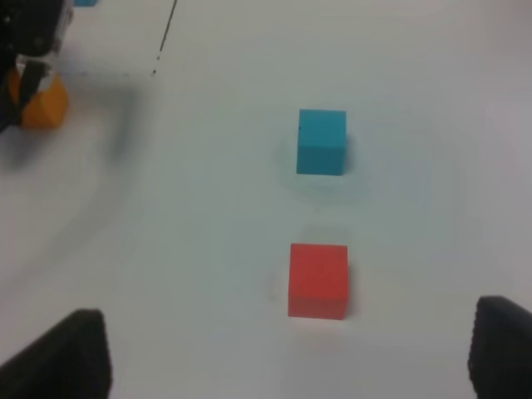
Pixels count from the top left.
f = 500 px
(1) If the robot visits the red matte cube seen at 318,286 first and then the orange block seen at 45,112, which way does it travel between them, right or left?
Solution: Left
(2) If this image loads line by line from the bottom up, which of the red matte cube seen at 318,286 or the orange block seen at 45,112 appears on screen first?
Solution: The red matte cube
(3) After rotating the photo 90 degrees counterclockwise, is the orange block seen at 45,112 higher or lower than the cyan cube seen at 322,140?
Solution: Lower
